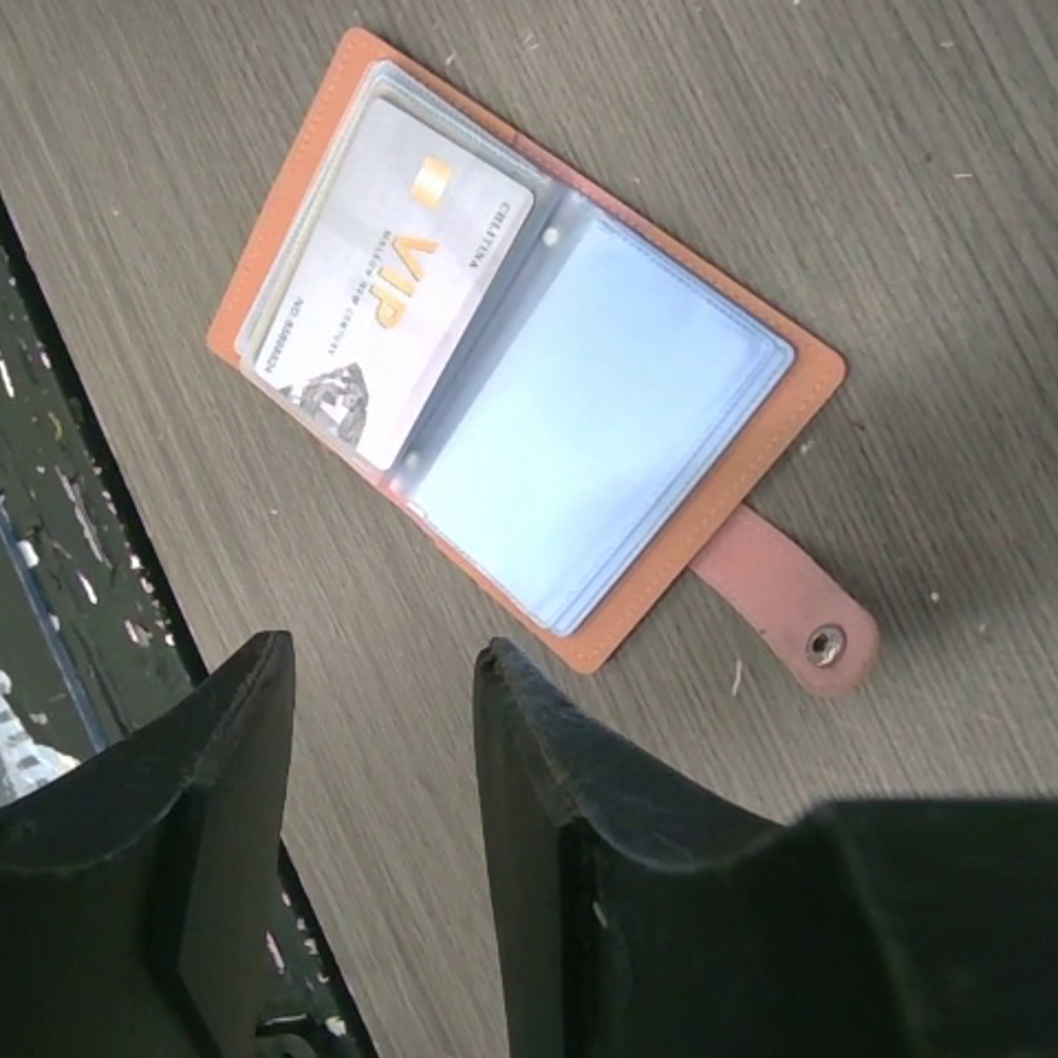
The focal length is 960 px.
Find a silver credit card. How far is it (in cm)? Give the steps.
Position in the image: (424, 210)
Opposite edges: (307, 417), (455, 143)
Size in the image = √((455 - 307)² + (417 - 143)²) = 311 px
True size ≈ 8.5 cm
Depth = focal length × true size / size in the image = 960 × 8.5 / 311 = 26.2 cm
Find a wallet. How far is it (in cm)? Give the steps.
Position in the image: (541, 373)
Opposite edges: (460, 562), (681, 246)
Size in the image = √((681 - 460)² + (562 - 246)²) = 386 px
True size ≈ 10.0 cm
Depth = focal length × true size / size in the image = 960 × 10.0 / 386 = 24.9 cm
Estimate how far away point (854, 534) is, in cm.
22.5
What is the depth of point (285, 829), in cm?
34.0
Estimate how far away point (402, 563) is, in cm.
29.2
